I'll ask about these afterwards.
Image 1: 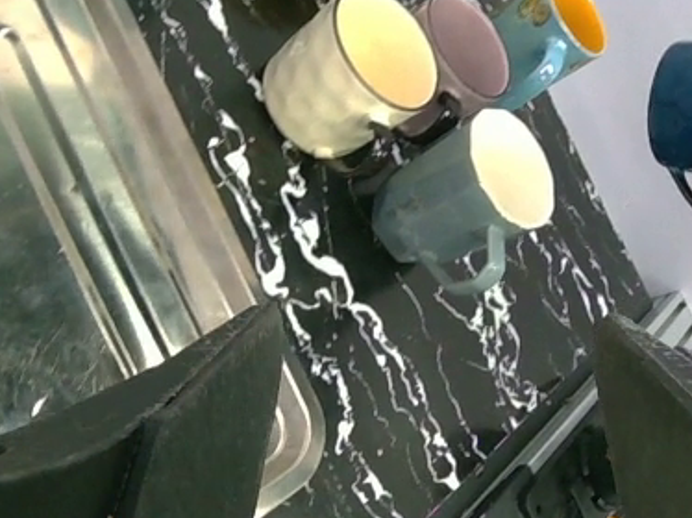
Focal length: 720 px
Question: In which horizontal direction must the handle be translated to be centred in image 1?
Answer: left

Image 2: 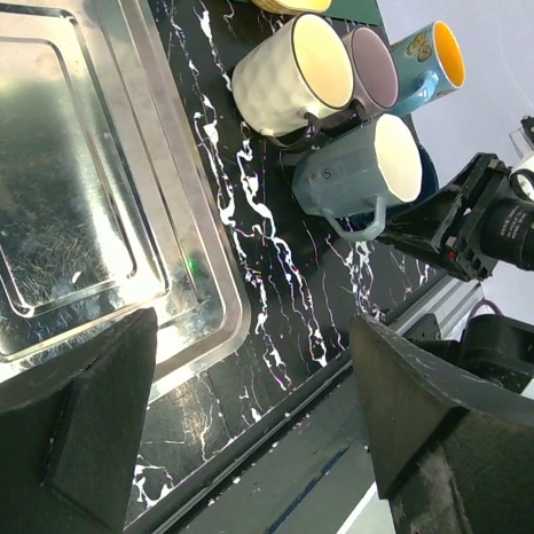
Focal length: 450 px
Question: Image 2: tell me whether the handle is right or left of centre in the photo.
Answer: right

